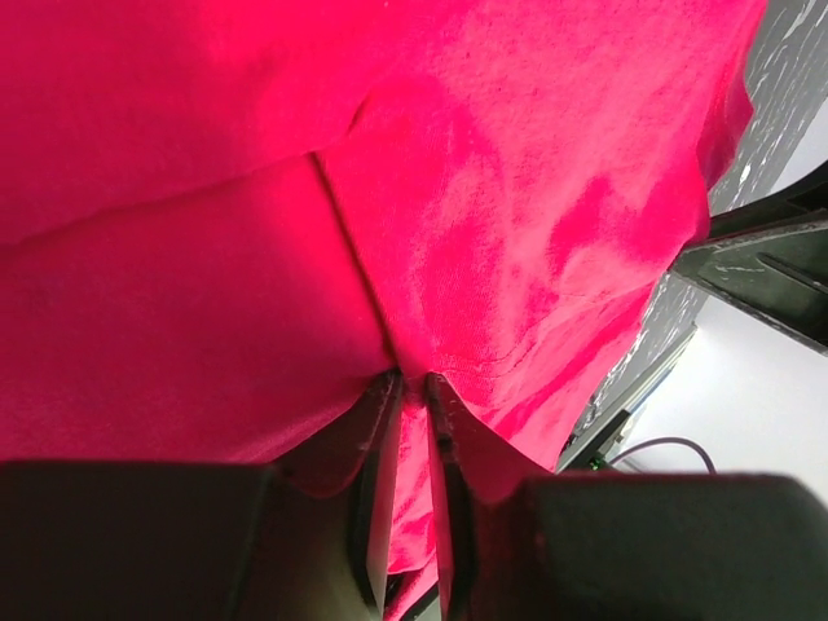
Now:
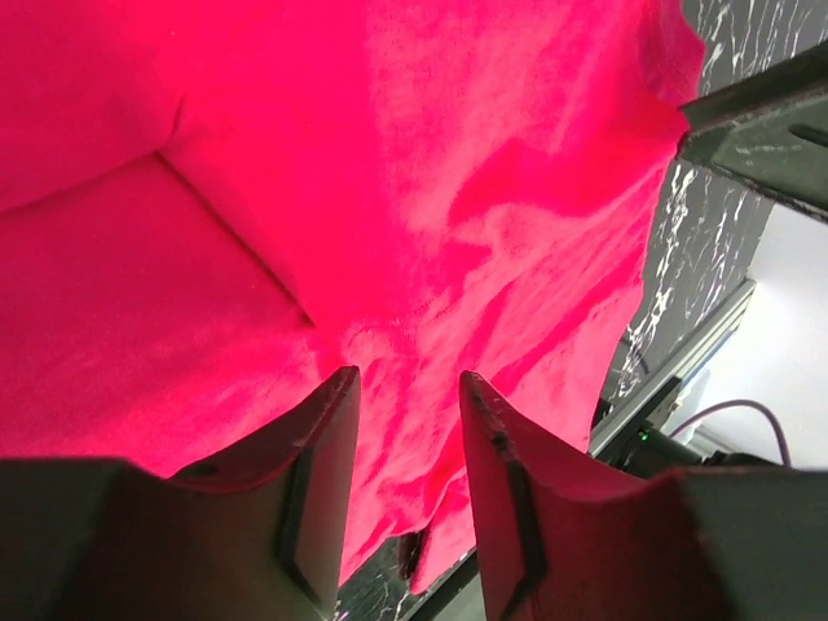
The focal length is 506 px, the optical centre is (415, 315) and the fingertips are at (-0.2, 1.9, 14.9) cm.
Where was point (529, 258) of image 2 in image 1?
[578, 305]
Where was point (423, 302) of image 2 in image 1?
[509, 348]
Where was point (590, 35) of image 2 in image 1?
[695, 85]
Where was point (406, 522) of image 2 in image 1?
[407, 561]
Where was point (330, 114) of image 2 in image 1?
[483, 130]
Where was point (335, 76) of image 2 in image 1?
[499, 88]
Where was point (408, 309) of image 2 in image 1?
[494, 356]
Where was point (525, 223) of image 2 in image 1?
[593, 268]
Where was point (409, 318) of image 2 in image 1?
[493, 366]
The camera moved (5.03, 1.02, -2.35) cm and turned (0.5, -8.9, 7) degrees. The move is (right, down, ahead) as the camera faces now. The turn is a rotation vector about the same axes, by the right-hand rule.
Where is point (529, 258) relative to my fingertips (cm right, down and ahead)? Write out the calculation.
Same point in image 1: (578, 305)
Lens distortion: small
With the camera's turn undone = (578, 305) rotated by (-0.5, 8.9, -7) degrees = (667, 283)
Shift in x = 667 - 529 = 138 px
Pixels from centre = 667 - 415 = 252 px
Depth = (focal length · move right - pixels from centre · move ahead) / shift = (506 · 5.03 - 252 · (-2.35)) / 138 = (2545.18 - (-592.2)) / 138 = 3137.38 / 138 = 22.7 cm
Right of the camera = (x - centre x) · depth / focal length = (529 - 415) · 22.7 / 506 = 5.1 cm
Down from the camera = (y - centre y) · depth / focal length = (258 - 315) · 22.7 / 506 = -2.6 cm
From the fingertips = (right, down, depth) - fingertips = (5.1, -2.6, 22.7) - (-0.2, 1.9, 14.9) = (5.3, -4.5, 7.8) cm
Between the fingers? no
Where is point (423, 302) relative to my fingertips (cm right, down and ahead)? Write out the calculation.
Same point in image 1: (509, 348)
Lens distortion: small
With the camera's turn undone = (509, 348) rotated by (-0.5, 8.9, -7) degrees = (597, 337)
Shift in x = 597 - 423 = 174 px
Pixels from centre = 597 - 415 = 182 px
Depth = (focal length · move right - pixels from centre · move ahead) / shift = (506 · 5.03 - 182 · (-2.35)) / 174 = (2545.18 - (-427.7)) / 174 = 2972.88 / 174 = 17.1 cm
Right of the camera = (x - centre x) · depth / focal length = (423 - 415) · 17.1 / 506 = 0.3 cm
Down from the camera = (y - centre y) · depth / focal length = (302 - 315) · 17.1 / 506 = -0.4 cm
From the fingertips = (right, down, depth) - fingertips = (0.3, -0.4, 17.1) - (-0.2, 1.9, 14.9) = (0.5, -2.3, 2.2) cm
Between the fingers? no
